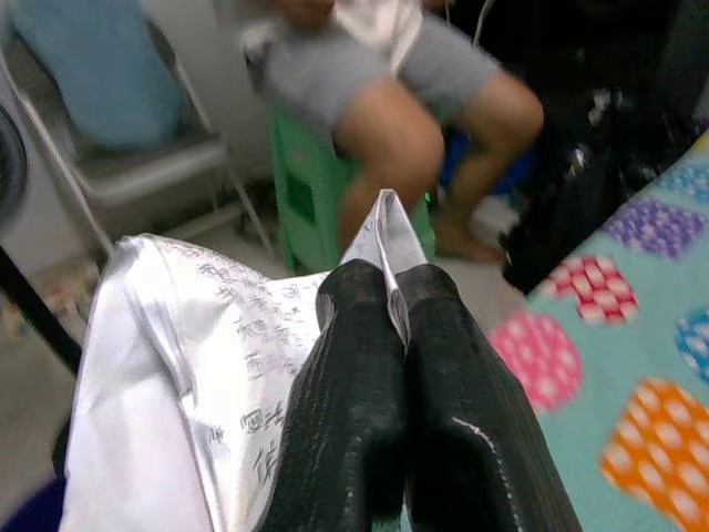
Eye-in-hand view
The Euclidean distance from the spot at pixel [121, 351] to the silver wrapper at [211, 365] measures 3.0 cm.
By my estimate, the spot at pixel [421, 154] is 72.8 cm from the camera.
Between the spot at pixel [664, 311] and the spot at pixel [234, 456], the lens is nearest to the spot at pixel [234, 456].
